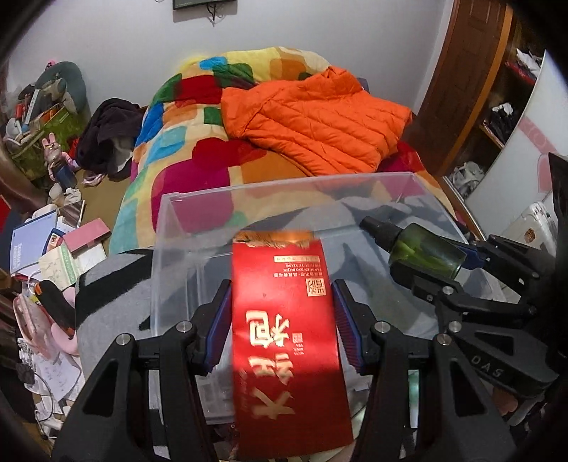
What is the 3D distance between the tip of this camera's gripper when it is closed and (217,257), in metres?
0.108

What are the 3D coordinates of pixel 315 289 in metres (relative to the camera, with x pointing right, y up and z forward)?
(0.016, -0.031, 0.111)

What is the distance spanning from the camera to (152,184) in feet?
1.198

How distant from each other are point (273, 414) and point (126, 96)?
1.826 metres

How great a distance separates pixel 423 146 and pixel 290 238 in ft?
7.190

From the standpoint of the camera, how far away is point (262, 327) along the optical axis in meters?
0.097

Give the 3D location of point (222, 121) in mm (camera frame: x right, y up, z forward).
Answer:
(-168, 294, 529)

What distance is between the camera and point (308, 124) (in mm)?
442

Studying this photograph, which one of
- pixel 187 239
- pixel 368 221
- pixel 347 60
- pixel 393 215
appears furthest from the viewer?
pixel 347 60

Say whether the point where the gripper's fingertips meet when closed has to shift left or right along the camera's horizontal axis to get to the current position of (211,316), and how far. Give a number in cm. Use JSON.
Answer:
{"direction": "left", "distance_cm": 3.1}

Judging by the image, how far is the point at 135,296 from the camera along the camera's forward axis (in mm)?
172

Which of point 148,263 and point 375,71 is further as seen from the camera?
point 375,71

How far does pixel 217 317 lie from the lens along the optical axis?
0.083 m

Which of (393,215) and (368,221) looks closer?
(368,221)

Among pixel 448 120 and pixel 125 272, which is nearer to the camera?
pixel 125 272

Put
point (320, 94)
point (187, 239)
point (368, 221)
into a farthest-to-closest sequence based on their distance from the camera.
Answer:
point (320, 94)
point (187, 239)
point (368, 221)

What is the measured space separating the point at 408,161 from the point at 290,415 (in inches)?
27.30

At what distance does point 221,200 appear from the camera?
176mm

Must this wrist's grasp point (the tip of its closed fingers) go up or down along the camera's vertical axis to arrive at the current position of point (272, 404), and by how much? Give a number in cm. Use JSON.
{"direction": "down", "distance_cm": 4.3}

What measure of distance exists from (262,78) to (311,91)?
27.8 centimetres

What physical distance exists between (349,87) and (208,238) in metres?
0.597

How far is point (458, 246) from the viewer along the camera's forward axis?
0.127 m

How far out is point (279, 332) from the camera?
96mm

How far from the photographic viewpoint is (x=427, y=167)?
4.871ft

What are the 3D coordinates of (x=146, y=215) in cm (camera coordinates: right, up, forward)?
(-24.3, 2.5, 32.9)

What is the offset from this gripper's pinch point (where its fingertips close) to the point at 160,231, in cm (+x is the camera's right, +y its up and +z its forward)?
(-8.7, 3.4, 0.6)

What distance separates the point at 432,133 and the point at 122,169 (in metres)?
2.508
